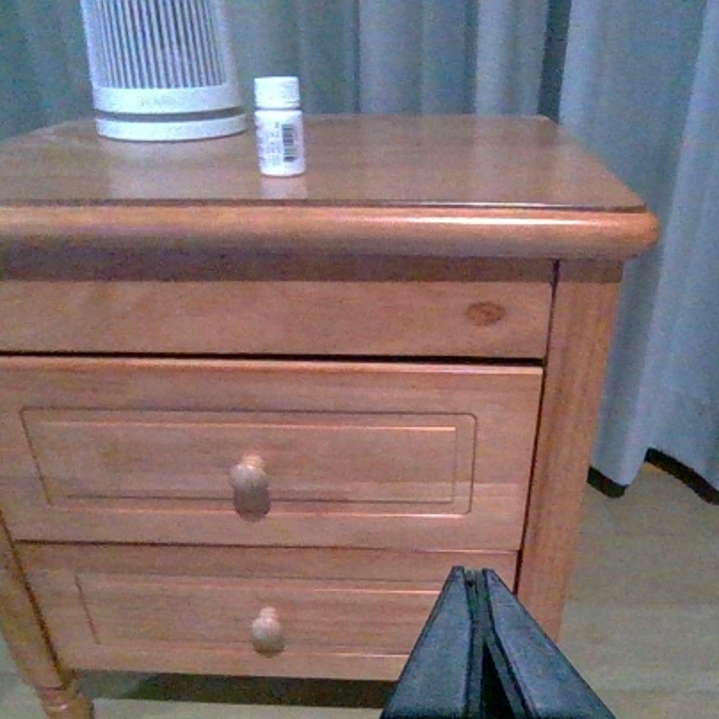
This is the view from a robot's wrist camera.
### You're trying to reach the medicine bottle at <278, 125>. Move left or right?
left

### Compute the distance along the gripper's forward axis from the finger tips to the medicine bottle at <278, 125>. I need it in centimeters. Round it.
40

